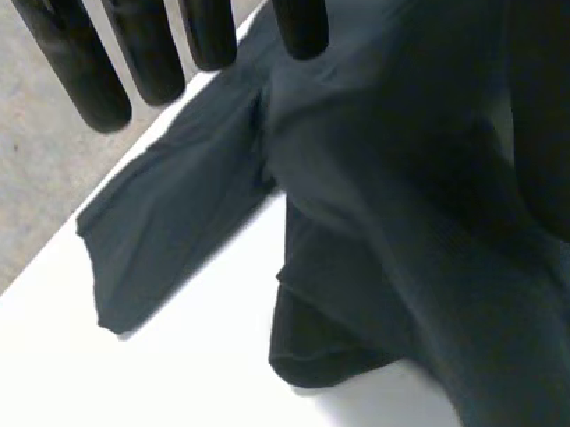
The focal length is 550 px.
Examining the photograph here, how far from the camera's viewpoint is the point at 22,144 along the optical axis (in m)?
0.635

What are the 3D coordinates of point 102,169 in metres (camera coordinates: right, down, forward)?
(-0.226, -0.055, 0.681)

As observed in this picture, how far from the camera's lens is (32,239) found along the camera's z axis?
663 mm

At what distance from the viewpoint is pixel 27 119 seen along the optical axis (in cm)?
63.1

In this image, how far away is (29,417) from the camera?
0.479m

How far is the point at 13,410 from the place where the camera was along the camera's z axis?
1.634 ft

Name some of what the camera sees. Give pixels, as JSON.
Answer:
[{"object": "shorts", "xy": [404, 184]}]

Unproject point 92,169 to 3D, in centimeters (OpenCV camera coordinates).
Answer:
(-23.7, -5.4, 67.6)

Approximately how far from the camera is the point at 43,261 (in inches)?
25.38

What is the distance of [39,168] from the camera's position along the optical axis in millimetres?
649

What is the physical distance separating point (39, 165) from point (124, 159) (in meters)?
0.097

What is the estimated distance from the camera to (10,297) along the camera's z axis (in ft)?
2.102

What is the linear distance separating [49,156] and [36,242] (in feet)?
0.343
